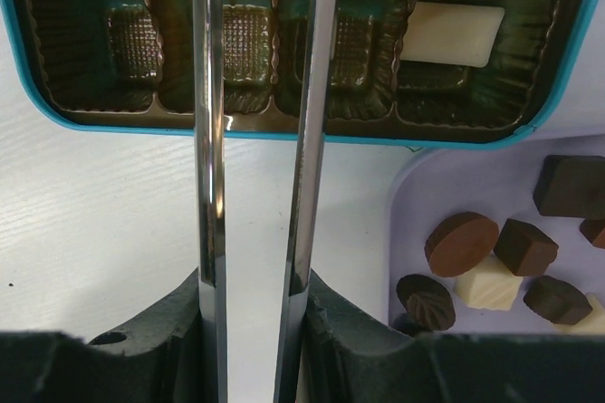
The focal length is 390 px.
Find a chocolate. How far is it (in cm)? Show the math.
Position in the image: (460, 244)
Edge pixels: (432, 271), (485, 217)
Apparent size = √((485 − 432)² + (271 − 217)²) = 76 px
Physical size ≈ 3.5 cm
Distance = focal length × physical size ÷ apparent size = 390 × 3.5 ÷ 76 = 18.0 cm
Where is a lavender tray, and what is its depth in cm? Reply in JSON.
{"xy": [452, 181], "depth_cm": 19.0}
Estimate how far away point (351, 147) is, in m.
0.193
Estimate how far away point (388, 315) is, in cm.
23.0
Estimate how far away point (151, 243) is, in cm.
23.5
